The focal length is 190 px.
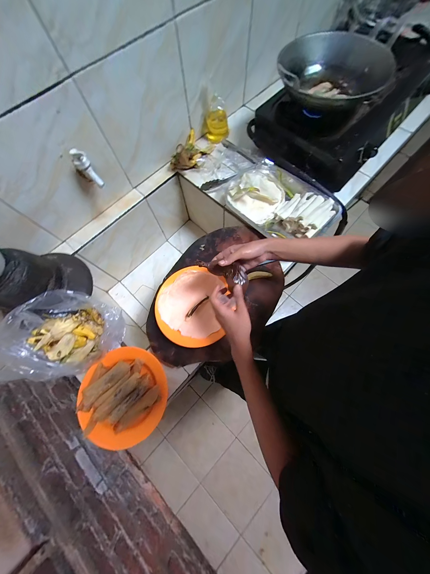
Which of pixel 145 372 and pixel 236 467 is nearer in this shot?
pixel 145 372

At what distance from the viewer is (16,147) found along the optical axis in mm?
418

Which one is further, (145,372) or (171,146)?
(171,146)

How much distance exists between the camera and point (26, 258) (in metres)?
0.460

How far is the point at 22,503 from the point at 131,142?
1241 millimetres

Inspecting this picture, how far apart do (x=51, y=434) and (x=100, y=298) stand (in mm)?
639

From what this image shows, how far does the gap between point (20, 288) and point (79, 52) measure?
1.693ft

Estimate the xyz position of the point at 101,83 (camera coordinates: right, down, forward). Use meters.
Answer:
(-0.268, -0.481, 0.446)

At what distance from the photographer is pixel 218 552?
3.094ft

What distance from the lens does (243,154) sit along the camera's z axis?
0.645 metres

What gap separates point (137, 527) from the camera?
82.1cm

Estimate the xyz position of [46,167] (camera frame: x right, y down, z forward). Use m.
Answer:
(-0.424, -0.300, 0.474)

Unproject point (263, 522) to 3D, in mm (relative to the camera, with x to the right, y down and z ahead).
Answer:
(249, 1200, 961)

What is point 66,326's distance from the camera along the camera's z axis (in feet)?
1.517

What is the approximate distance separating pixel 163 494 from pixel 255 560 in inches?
20.71

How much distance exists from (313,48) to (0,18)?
2.433 feet

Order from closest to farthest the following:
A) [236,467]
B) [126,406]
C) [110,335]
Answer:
[126,406], [110,335], [236,467]

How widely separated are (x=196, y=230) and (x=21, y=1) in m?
0.713

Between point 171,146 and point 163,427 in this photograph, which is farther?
point 163,427

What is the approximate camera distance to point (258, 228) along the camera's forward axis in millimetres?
579

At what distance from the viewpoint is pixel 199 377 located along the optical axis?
1164 millimetres

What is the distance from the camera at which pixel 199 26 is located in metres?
0.534

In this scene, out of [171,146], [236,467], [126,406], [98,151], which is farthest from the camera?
[236,467]
